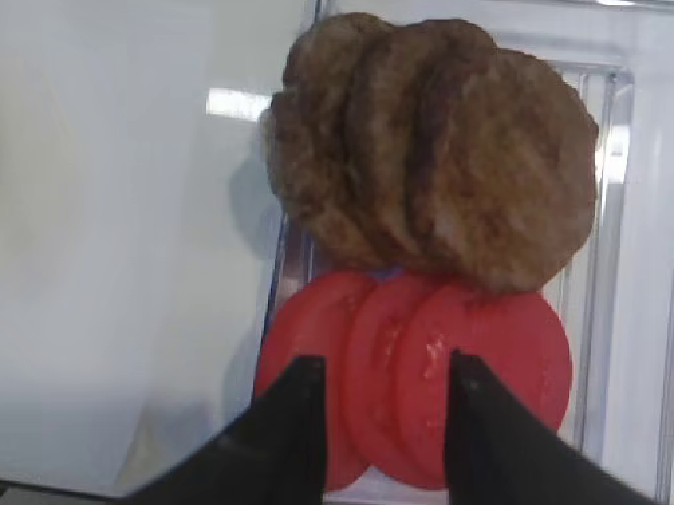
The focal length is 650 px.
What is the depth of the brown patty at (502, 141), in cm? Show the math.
Physical size ≈ 8.1 cm
Endpoints: (499, 291), (504, 51)
Size in pixels = √((504 - 499)² + (291 - 51)²) = 240 px
Depth = focal length · physical size / size in pixels = 650 · 8.1 / 240 = 21.9 cm
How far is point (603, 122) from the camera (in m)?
0.27
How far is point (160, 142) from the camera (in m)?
0.27
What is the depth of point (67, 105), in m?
0.27
